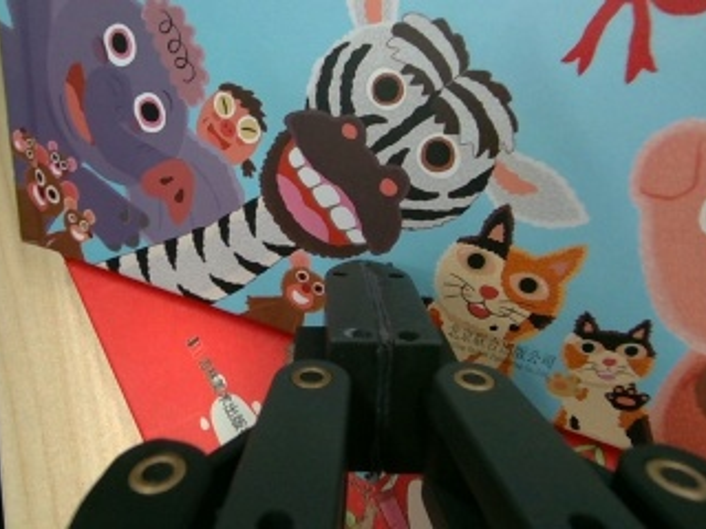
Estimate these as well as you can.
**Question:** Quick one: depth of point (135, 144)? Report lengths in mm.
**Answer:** about 119 millimetres

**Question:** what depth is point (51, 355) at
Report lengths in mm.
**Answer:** about 130 millimetres

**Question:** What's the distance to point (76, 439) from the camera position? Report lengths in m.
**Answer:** about 0.118 metres

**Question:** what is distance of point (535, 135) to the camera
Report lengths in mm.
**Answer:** about 95 millimetres

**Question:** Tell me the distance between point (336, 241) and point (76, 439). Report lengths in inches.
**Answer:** about 3.3 inches

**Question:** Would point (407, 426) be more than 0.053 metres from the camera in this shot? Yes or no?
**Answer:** yes

